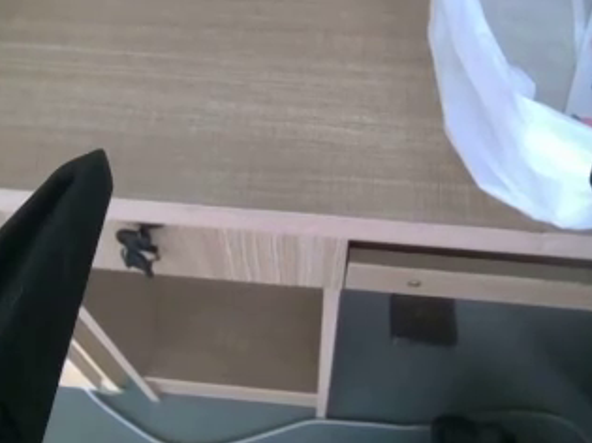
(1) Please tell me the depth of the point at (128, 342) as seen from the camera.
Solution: The depth at the point at (128, 342) is 85.8 cm.
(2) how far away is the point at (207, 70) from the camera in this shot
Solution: From the viewpoint of this photo, the point at (207, 70) is 46.6 cm away.
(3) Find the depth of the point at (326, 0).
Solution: From the lens, the point at (326, 0) is about 50.6 cm away.
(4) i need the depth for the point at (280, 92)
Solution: The picture puts the point at (280, 92) at a depth of 45.4 cm.
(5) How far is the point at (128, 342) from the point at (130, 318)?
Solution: Measured point to point, the point at (128, 342) and the point at (130, 318) are 3.5 cm apart.
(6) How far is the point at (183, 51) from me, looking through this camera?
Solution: From the viewpoint of this photo, the point at (183, 51) is 47.5 cm away.
